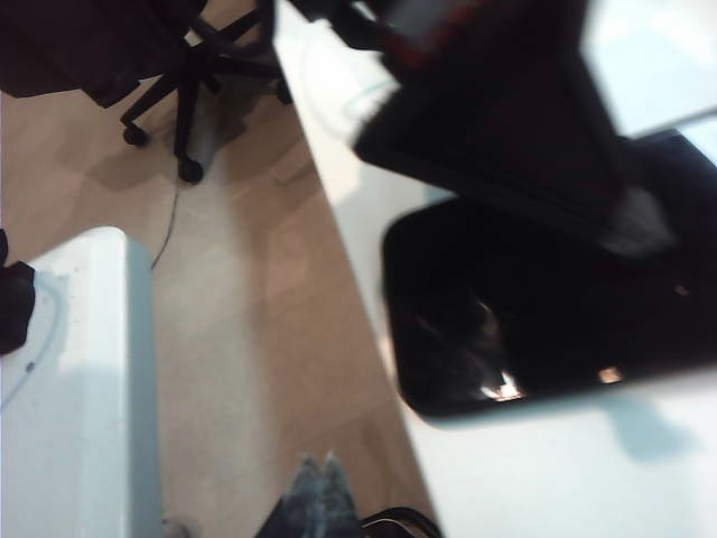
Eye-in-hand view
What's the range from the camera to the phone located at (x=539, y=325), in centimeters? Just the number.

16.5

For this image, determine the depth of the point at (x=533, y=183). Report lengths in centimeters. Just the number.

11.6

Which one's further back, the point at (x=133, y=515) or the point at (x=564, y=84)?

point at (x=133, y=515)

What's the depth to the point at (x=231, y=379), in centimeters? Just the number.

112.4

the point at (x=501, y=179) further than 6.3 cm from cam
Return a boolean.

True

